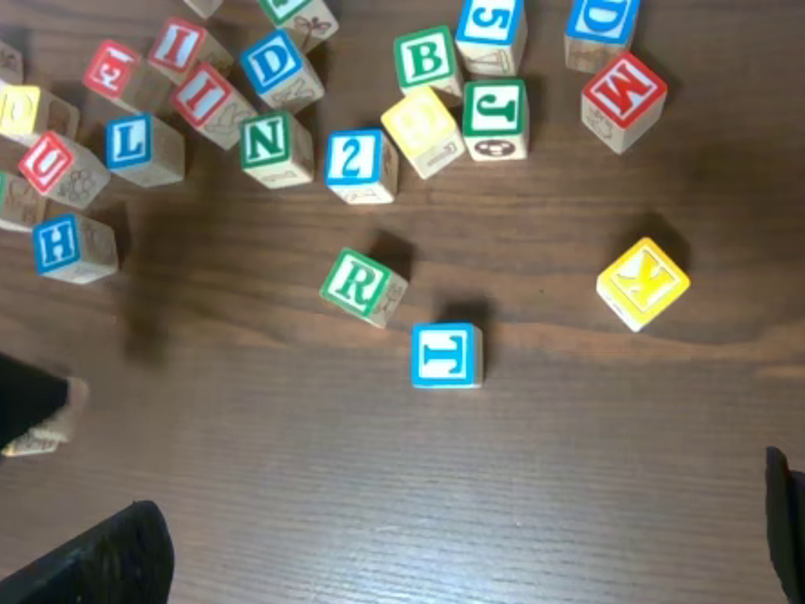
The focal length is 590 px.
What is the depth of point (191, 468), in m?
0.336
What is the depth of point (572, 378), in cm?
29.9
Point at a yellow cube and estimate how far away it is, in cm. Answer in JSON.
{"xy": [419, 124], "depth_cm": 30.0}
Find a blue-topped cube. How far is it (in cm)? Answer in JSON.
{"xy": [445, 343], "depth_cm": 28.3}
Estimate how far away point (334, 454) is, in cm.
31.9
